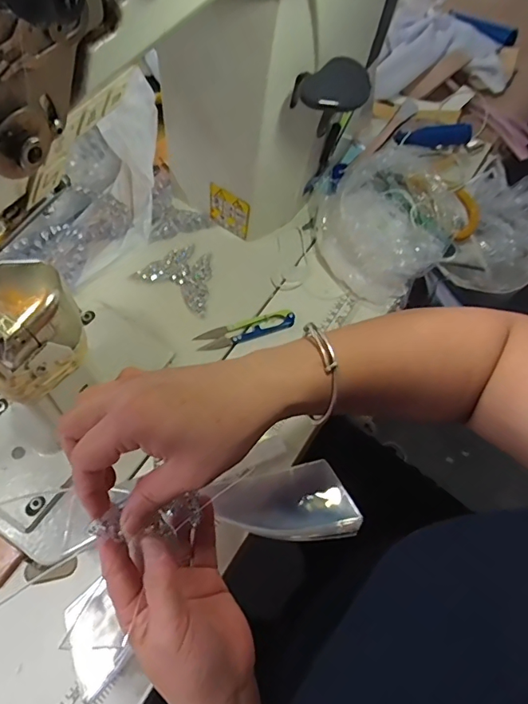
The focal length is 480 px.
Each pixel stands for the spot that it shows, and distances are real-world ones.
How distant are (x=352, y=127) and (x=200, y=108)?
0.795ft

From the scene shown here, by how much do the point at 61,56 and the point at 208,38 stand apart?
268mm

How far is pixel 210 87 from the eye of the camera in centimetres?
42.3

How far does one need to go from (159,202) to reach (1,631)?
427mm

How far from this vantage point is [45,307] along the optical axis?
11.84 inches

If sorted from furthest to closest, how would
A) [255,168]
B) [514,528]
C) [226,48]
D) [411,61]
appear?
1. [411,61]
2. [255,168]
3. [226,48]
4. [514,528]

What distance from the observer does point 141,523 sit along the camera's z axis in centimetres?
27.6

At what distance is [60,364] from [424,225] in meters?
0.404

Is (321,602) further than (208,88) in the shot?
Yes

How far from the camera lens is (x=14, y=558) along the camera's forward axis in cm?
39.7

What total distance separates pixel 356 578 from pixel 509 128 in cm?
60.8

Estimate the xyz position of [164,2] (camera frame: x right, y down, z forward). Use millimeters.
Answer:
(-42, -149, 206)

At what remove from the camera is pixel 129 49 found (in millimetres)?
204

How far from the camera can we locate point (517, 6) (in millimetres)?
711

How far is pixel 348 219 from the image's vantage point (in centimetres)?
46.4

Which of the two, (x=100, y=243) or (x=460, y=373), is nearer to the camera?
(x=460, y=373)

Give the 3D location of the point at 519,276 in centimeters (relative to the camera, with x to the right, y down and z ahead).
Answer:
(31.2, -9.2, 59.1)

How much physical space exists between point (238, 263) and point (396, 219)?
7.07 inches

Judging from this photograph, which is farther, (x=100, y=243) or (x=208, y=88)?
(x=100, y=243)

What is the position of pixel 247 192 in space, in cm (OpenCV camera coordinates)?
(-1.6, -15.8, 48.2)

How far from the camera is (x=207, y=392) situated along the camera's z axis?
0.846 ft

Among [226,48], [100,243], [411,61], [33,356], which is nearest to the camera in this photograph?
[33,356]

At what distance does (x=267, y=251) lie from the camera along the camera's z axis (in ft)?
1.779
